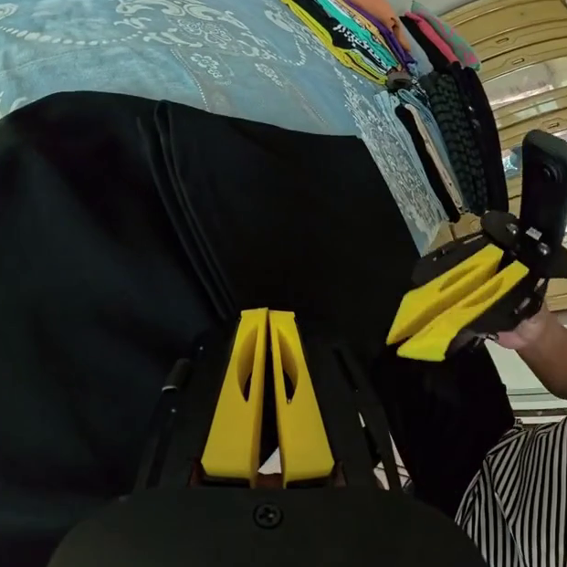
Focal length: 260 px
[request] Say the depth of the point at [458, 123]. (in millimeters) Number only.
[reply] 661
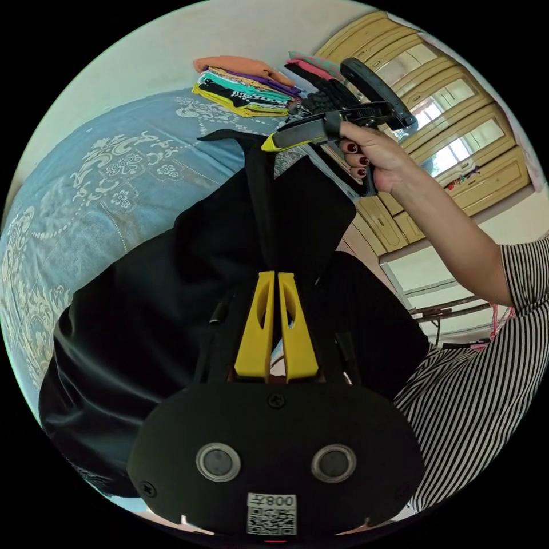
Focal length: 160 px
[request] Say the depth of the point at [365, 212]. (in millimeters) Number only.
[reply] 1663
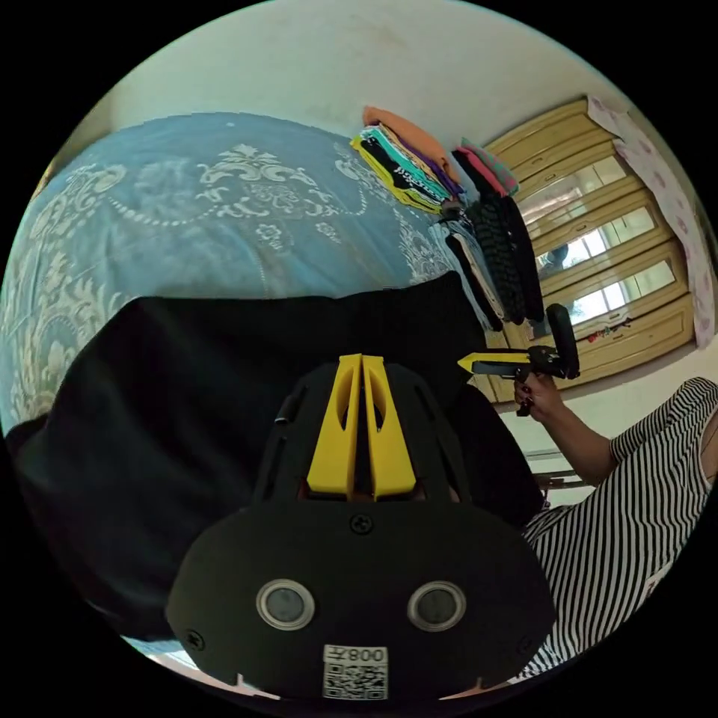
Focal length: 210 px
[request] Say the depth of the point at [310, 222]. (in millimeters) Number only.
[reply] 400
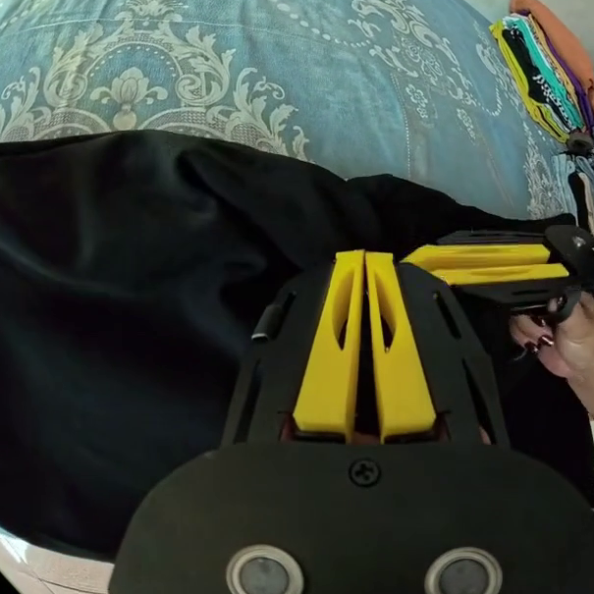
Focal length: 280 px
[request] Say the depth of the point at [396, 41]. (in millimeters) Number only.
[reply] 347
